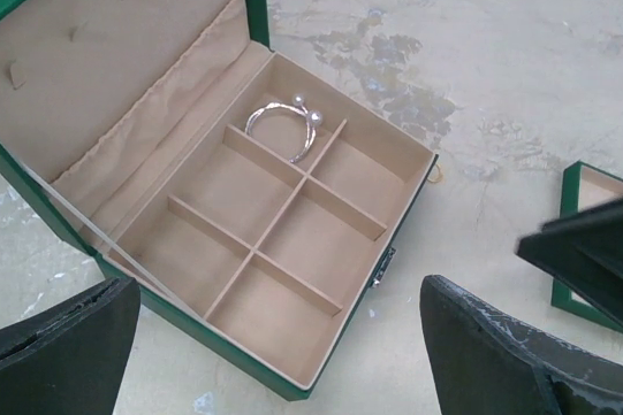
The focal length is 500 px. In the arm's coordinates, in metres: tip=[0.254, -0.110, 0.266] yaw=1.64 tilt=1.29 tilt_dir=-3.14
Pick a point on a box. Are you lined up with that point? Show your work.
Box: pixel (93, 61)
Going straight down, the gripper lands at: (219, 379)
Error right in the picture ≈ -0.091 m
Error up in the picture ≈ 0.151 m
Picture right, in the arm's axes = (cos(yaw), sin(yaw)) = (cos(1.64), sin(1.64)) = (-0.069, 0.998)
Picture up, in the arm's axes = (-sin(yaw), cos(yaw)) = (-0.998, -0.069)
Move = error right × picture right + error up × picture up = -0.091 × (-0.069, 0.998) + 0.151 × (-0.998, -0.069) = (-0.144, -0.101) m
New position = tip + move = (0.254, -0.110) + (-0.144, -0.101) = (0.110, -0.211) m
Distance to move = √((-0.144)² + (-0.101)²) = 0.176 m
Lined up (within 0.02 m)? 0.176 ≥ 0.02, so no
